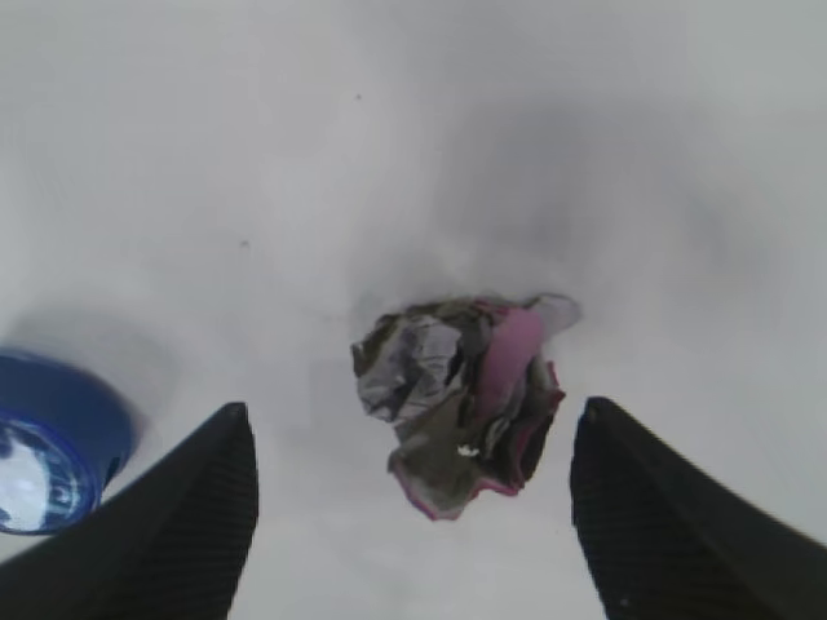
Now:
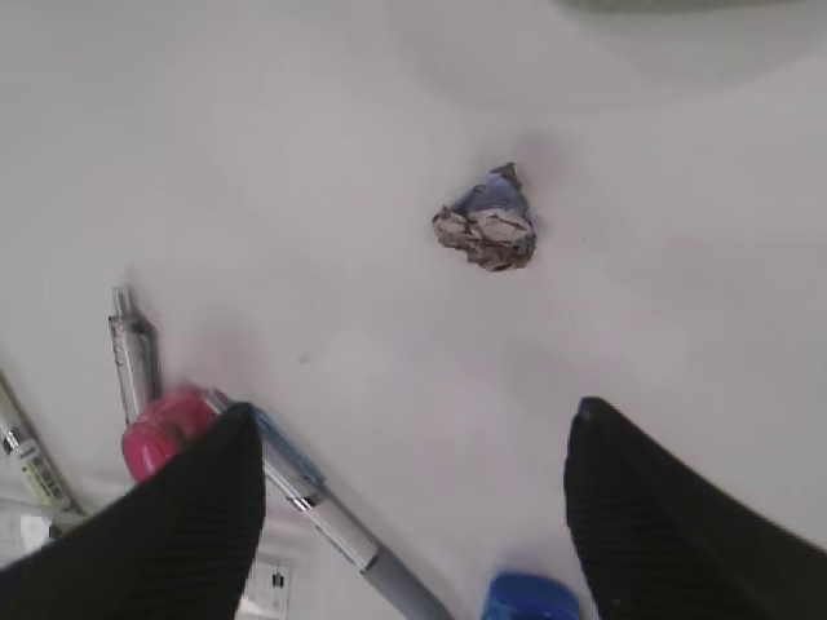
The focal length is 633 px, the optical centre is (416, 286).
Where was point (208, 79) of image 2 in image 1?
out of view
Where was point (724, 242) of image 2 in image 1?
out of view
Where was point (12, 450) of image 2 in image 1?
out of view
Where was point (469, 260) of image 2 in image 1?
out of view
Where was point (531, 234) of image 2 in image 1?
out of view
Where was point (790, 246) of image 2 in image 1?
out of view
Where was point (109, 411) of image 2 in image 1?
out of view
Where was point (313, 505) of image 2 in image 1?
out of view
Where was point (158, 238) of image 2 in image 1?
out of view
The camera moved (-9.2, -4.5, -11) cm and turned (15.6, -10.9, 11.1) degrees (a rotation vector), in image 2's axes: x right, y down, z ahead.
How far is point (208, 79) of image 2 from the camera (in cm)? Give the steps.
Match in image 1: out of view, so can't triangulate
Depth ≈ 24.5 cm
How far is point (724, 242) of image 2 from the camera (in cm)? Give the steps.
Match in image 1: out of view, so can't triangulate
Depth ≈ 22.3 cm
